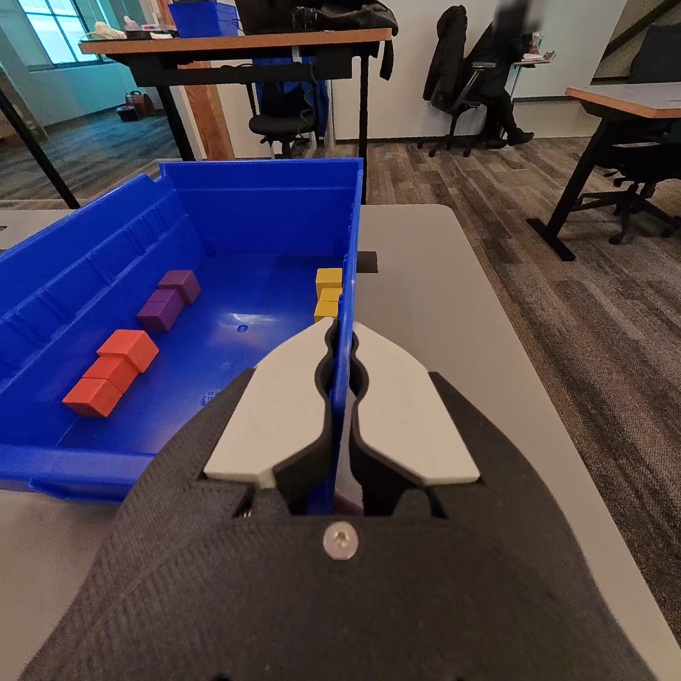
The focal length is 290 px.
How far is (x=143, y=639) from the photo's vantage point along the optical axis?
4.0 cm

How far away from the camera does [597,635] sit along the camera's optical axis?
43mm

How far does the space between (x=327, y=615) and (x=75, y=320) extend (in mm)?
256

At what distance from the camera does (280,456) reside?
0.223 feet

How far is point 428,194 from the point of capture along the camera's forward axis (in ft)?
8.514

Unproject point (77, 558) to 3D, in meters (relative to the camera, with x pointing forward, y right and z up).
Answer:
(0.151, -0.139, -0.116)

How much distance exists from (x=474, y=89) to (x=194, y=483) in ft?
13.513

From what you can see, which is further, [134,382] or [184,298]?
[184,298]

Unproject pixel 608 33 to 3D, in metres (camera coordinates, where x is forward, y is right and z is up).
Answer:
(3.398, 3.182, 3.646)

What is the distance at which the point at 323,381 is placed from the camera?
9.9cm

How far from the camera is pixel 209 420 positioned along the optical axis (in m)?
0.077

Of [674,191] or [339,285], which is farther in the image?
[674,191]

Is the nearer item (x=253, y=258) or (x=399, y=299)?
(x=399, y=299)

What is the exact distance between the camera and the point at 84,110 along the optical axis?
4.739 meters

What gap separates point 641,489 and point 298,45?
1.999 m

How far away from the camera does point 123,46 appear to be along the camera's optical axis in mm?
1115

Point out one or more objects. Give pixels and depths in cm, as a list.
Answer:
- blue bin (258, 206): 32.0 cm
- grey table (424, 294): 29.5 cm

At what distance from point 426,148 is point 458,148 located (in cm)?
39.2
